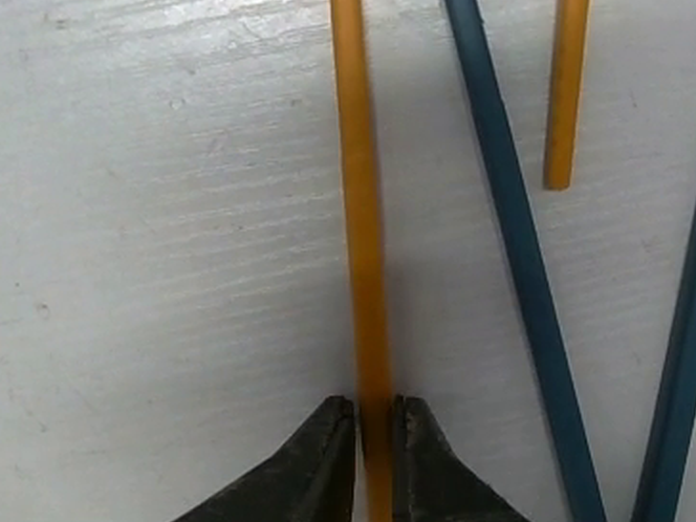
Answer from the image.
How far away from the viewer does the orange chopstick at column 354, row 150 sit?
13.4 centimeters
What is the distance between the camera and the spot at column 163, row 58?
13.3 centimeters
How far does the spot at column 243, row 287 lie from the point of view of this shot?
14.3 centimeters
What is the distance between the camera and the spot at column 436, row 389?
14.7 centimeters
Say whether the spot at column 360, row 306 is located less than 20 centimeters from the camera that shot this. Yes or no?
Yes
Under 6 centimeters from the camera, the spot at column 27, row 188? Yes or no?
No
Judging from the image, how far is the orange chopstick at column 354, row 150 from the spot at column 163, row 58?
3.6 centimeters
